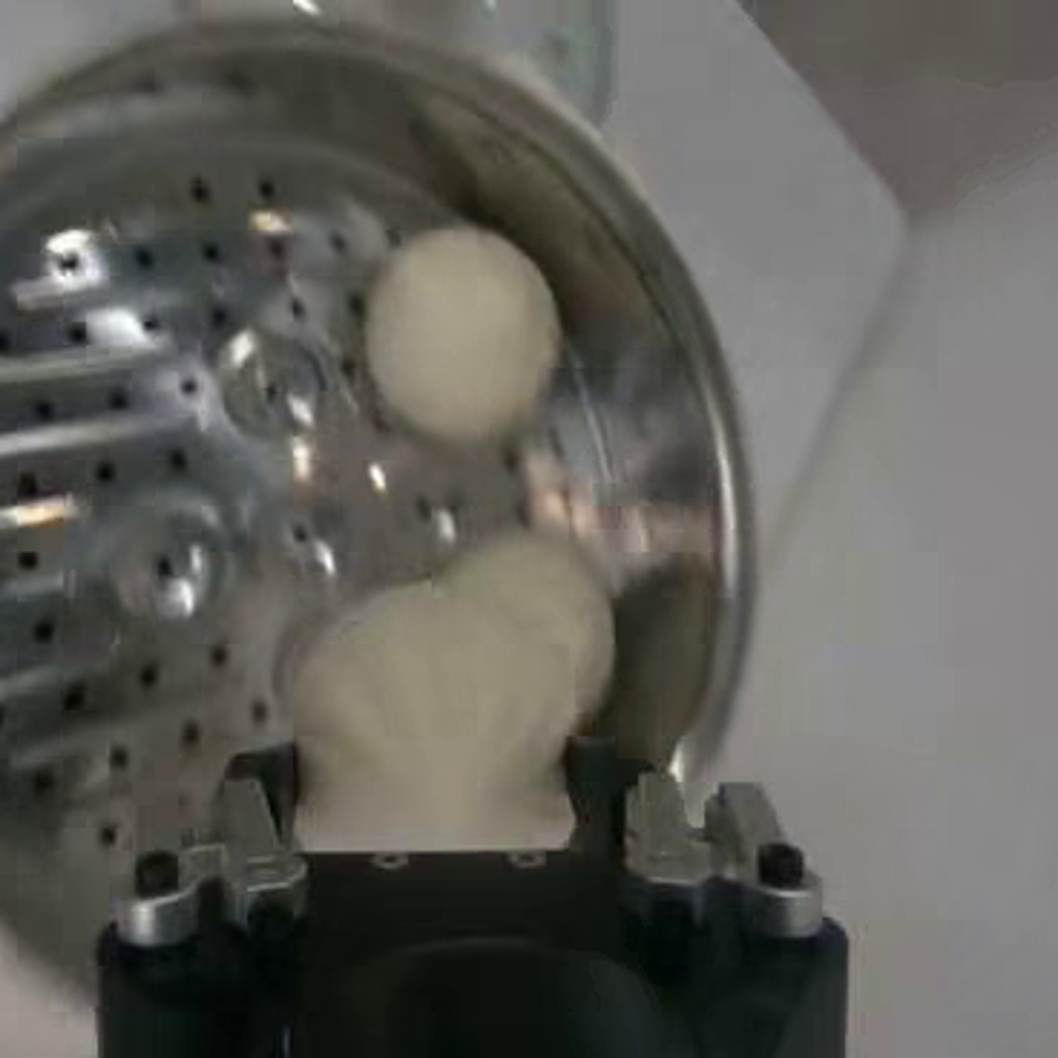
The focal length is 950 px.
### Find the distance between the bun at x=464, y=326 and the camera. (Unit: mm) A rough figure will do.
319 millimetres

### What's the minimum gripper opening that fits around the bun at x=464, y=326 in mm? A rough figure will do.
69 millimetres

